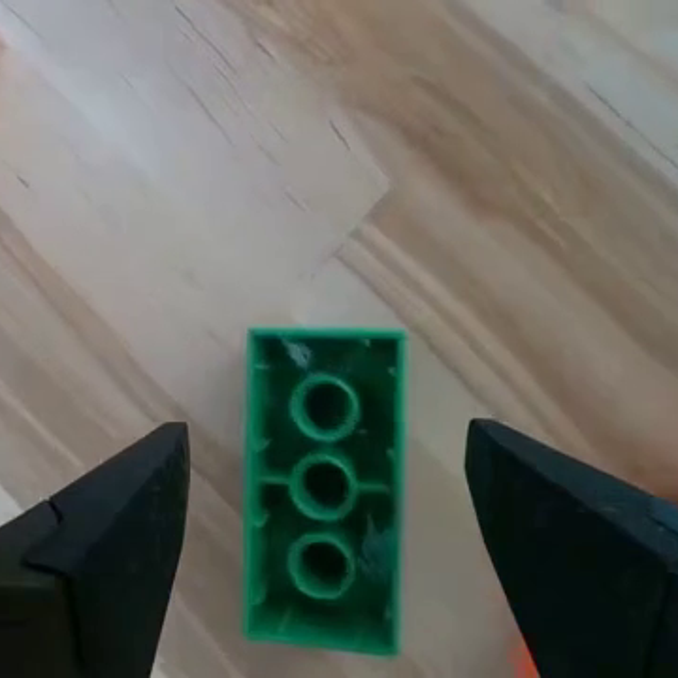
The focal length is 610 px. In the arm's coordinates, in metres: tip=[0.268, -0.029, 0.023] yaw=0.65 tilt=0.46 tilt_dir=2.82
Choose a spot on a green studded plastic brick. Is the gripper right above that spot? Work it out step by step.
Green studded plastic brick: at (321, 484)
Spot straight below the gripper: (352, 432)
Error right in the picture ~ -0.006 m
Error up in the picture ~ -0.012 m
Picture right, in the arm's axes = (cos(yaw), sin(yaw)) = (cos(0.65), sin(0.65)) = (0.796, 0.605)
Picture up, in the arm's axes = (-sin(yaw), cos(yaw)) = (-0.605, 0.796)
Move = error right * picture right + error up * picture up = -0.006 * (0.796, 0.605) + (-0.012) * (-0.605, 0.796) = (0.002, -0.013) m
Goal = tip + move = (0.268, -0.029) + (0.002, -0.013) = (0.270, -0.042) m
Distance to move = sqrt(0.002**2 + (-0.013)**2) = 0.013 m
Lined up (within 0.02 m)? 0.013 < 0.02, so yes
